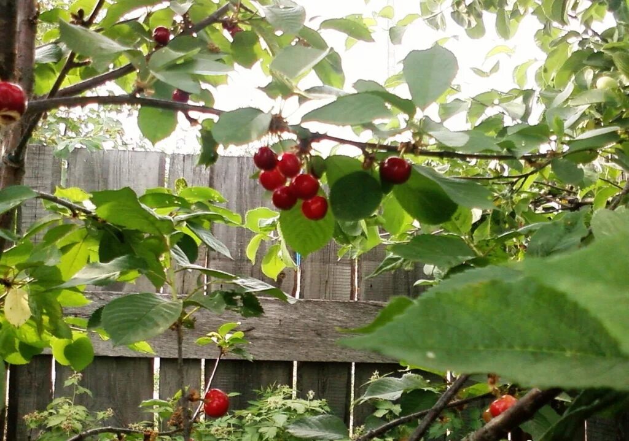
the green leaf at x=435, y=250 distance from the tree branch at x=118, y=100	36 centimeters
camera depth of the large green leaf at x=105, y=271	82 centimeters
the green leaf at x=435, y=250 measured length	8 centimeters
